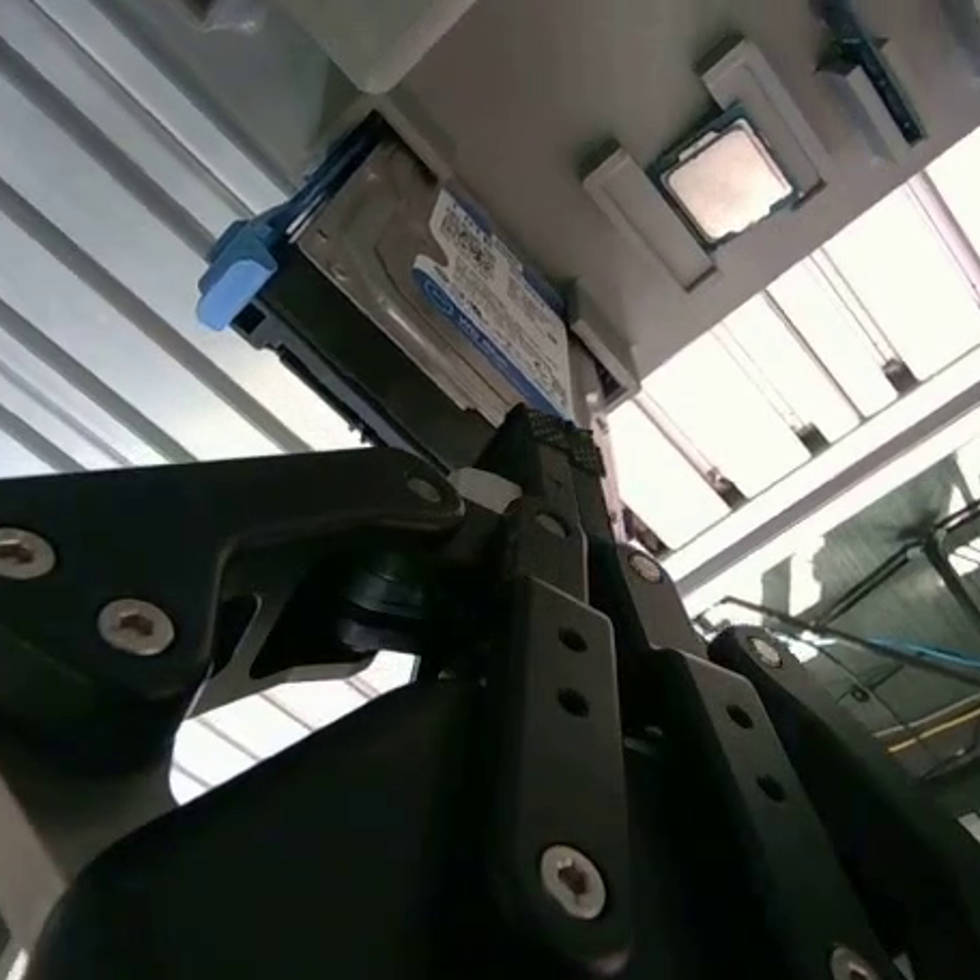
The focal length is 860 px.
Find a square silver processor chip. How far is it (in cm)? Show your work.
Location: (727, 181)
Opposite edges: (697, 141), (755, 221)
Apparent size = √((755 − 697)² + (221 − 141)²) = 99 px
Physical size ≈ 3.3 cm
Depth = focal length × physical size ÷ apparent size = 860 × 3.3 ÷ 99 = 28.7 cm
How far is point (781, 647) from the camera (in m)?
0.119
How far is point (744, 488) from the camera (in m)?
0.359
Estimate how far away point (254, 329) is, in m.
0.165
